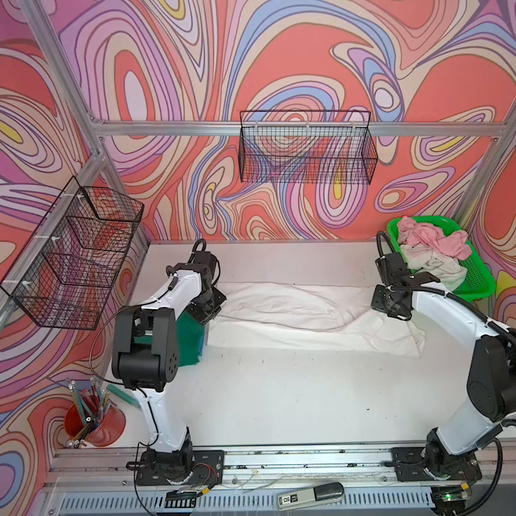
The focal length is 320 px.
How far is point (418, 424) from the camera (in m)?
0.831
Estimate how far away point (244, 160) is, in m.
0.942
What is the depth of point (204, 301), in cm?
81.8
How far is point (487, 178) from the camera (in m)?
1.044
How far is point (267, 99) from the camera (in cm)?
89.5
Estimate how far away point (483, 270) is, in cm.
104.2
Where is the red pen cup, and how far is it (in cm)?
(108, 431), 78.6 cm
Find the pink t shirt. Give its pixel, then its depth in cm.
(455, 244), 112.8 cm
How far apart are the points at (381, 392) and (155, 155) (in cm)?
98.7
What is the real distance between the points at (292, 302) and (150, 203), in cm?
62.5
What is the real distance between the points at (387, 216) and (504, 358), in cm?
80.8
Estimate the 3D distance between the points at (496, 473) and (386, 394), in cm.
27.7
